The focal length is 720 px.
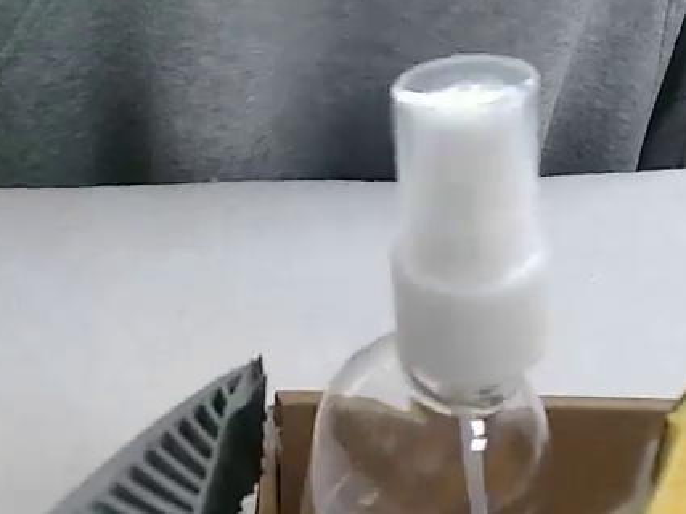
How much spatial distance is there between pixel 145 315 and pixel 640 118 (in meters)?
0.260

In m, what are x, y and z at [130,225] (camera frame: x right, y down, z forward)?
(-0.100, -0.015, 0.341)

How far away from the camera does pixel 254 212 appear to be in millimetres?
356

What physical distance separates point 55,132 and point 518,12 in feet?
0.793

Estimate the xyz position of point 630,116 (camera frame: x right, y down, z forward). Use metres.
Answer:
(0.143, -0.070, 0.365)

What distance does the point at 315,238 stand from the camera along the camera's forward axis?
34.1cm

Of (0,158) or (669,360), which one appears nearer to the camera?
(669,360)

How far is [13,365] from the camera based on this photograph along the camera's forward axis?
0.875 feet

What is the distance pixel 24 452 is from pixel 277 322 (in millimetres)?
104

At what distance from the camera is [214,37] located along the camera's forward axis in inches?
13.35

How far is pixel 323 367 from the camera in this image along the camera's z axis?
10.77 inches

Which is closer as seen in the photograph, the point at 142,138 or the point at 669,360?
the point at 669,360

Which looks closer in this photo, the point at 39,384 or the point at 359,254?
the point at 39,384

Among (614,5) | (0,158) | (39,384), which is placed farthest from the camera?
(0,158)

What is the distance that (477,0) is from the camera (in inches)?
13.17

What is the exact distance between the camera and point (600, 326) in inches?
11.78

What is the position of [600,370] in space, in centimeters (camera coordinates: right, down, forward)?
(9.7, 4.3, 27.7)

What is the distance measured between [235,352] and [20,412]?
0.256 feet

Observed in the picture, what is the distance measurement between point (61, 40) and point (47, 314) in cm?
14.1

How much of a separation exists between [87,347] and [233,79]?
0.149 m

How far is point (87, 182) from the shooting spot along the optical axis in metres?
0.401

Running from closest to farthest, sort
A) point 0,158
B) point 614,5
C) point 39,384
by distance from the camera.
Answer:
point 39,384 < point 614,5 < point 0,158

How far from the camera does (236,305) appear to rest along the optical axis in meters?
0.299
